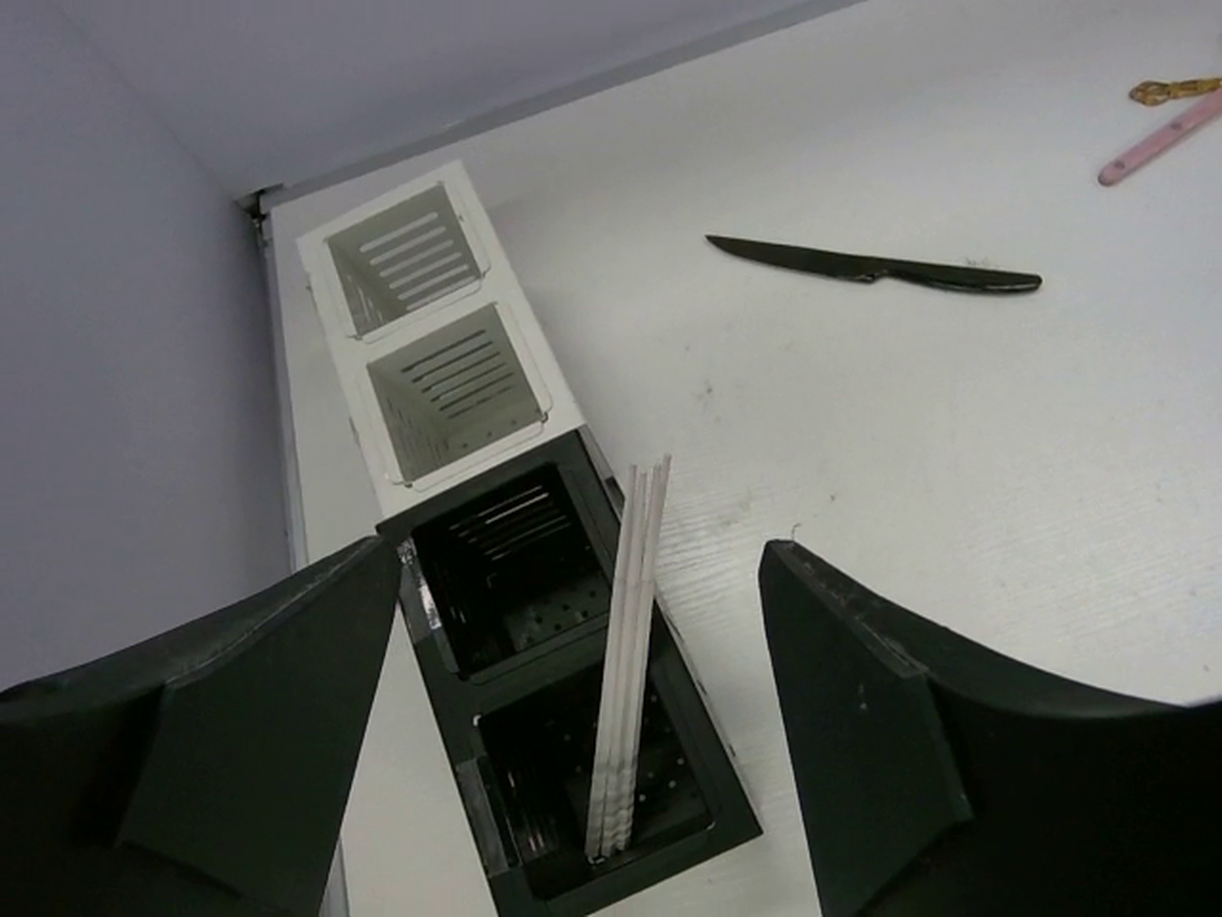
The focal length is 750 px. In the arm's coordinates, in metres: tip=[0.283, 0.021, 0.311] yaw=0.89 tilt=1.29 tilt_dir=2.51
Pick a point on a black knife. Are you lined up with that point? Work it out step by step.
Black knife: at (860, 268)
Going straight down, the gripper lands at: (662, 673)
Gap right in the picture ≈ 0.126 m
Gap up in the picture ≈ 0.275 m
Picture right, in the arm's axes = (cos(yaw), sin(yaw)) = (cos(0.89), sin(0.89)) = (0.629, 0.777)
Picture up, in the arm's axes = (-sin(yaw), cos(yaw)) = (-0.777, 0.629)
Move = gap right × picture right + gap up × picture up = 0.126 × (0.629, 0.777) + 0.275 × (-0.777, 0.629) = (-0.134, 0.271) m
Goal = tip + move = (0.283, 0.021) + (-0.134, 0.271) = (0.149, 0.292) m
Distance to move = √((-0.134)² + 0.271²) = 0.302 m
Lined up (within 0.02 m)? 0.302 ≥ 0.02, so no
